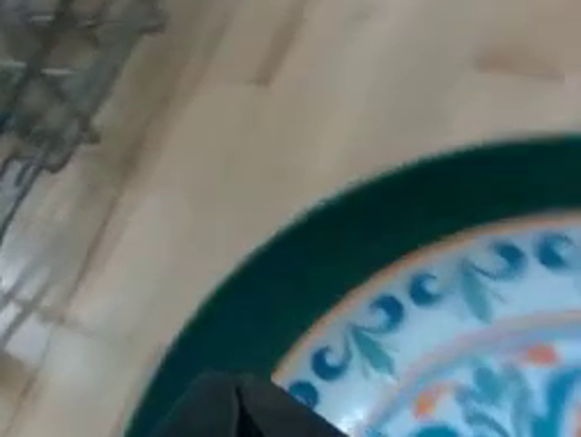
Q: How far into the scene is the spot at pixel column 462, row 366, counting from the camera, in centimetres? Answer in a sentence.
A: The camera is separated from the spot at pixel column 462, row 366 by 24.4 centimetres.
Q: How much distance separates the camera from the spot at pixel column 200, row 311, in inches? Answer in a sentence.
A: The depth of the spot at pixel column 200, row 311 is 10.3 inches.
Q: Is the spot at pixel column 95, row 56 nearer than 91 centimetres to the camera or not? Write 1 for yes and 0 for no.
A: 1
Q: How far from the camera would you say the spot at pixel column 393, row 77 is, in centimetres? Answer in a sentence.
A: The distance from the camera to the spot at pixel column 393, row 77 is 32.4 centimetres.
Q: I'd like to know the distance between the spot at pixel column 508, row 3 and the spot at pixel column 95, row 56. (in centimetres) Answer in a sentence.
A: From the spot at pixel column 508, row 3 to the spot at pixel column 95, row 56 it is 21.6 centimetres.
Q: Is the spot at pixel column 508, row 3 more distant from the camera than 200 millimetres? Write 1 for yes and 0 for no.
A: 1
